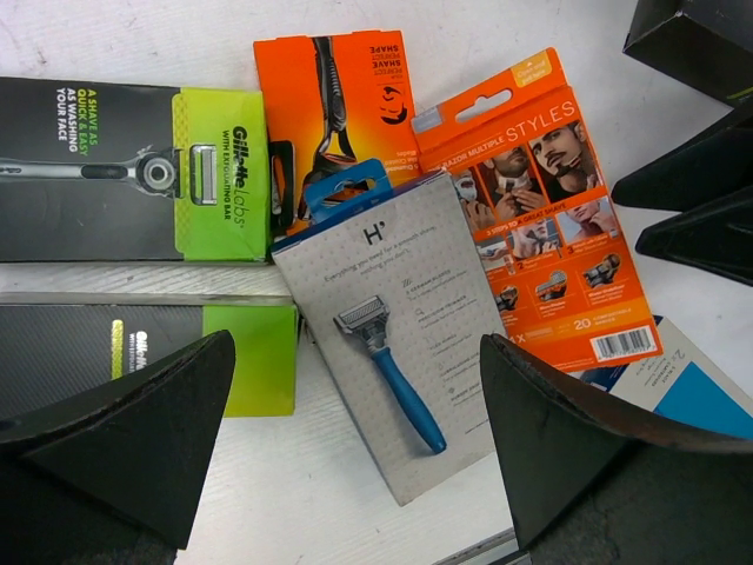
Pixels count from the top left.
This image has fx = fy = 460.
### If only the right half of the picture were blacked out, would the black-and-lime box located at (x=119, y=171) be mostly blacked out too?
no

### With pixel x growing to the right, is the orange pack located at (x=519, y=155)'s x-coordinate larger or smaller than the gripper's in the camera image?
larger

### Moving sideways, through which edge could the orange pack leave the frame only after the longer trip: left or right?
left

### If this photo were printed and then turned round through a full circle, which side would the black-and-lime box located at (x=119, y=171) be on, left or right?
left

